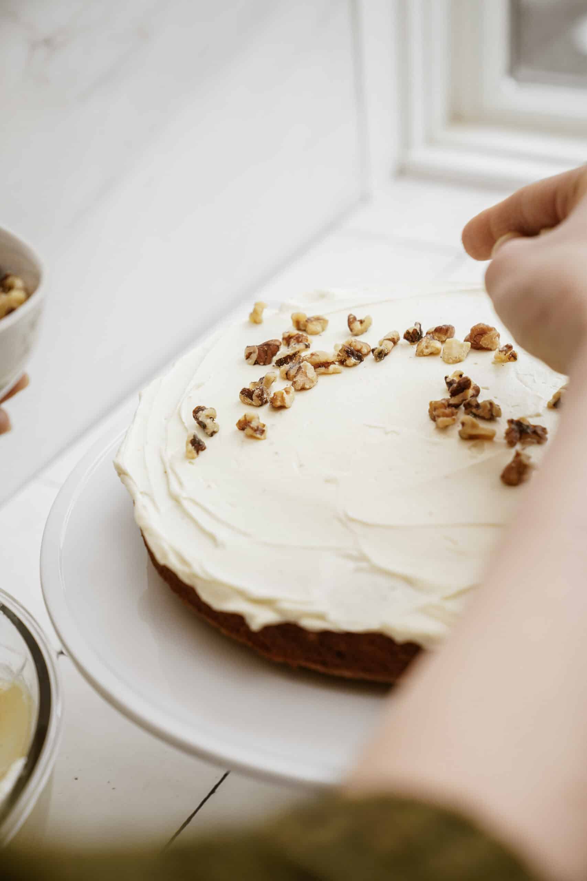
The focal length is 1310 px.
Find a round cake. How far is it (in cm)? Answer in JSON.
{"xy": [337, 469], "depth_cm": 63.1}
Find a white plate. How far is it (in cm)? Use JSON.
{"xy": [183, 648], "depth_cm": 59.6}
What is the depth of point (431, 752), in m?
0.41
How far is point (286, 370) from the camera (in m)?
0.70
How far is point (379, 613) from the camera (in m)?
0.56
